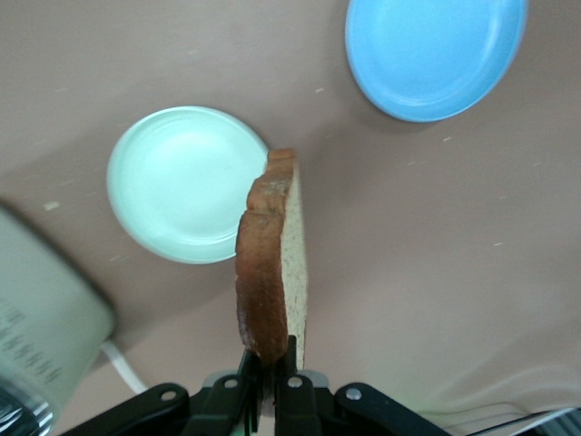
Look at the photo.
The distance from the camera to point 346,363 is 23.7 inches.
Of the two, point 554,378 and the bread slice seen at 271,258, the one nearest the camera is the bread slice seen at 271,258.
The photo places point 59,312 at a depth of 15.6 inches.
Of point 419,407 and point 460,112, the lower depth value goes to point 460,112.
From the lens, point 196,272 is about 20.2 inches away.
In this image, the depth of point 156,22 is roughly 15.2 inches.
